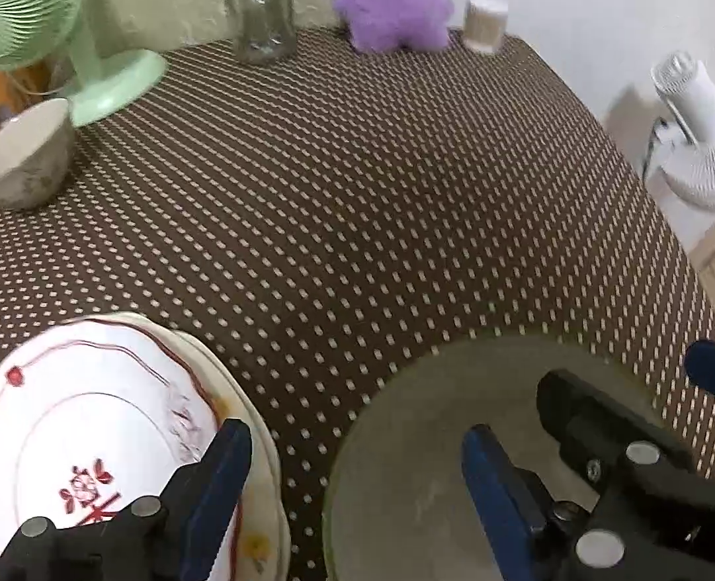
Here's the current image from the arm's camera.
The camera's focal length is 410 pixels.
Give me the depth of the point at [444, 218]. Answer in cm. Answer in JSON.
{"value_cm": 28.0}

Of the pale bowl at [26, 164] and the point at [508, 530], which lies nearer to the camera? Answer in JSON.
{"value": "point at [508, 530]"}

Judge whether the dotted brown tablecloth at [350, 223] lies more than 18 centimetres away from the camera. Answer in JSON.
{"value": true}

Taking 90 centimetres as the threshold, is the small white container at [485, 22] beyond it from the camera? Answer in JSON.
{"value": false}

Straight-line distance, the dotted brown tablecloth at [350, 223] to the small white container at [485, 22]? Answer in cm. Answer in JSON.
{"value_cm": 35.6}

Let me know whether the point at [405, 325] is farther from the camera than 50 centimetres. Answer in JSON.
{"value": false}

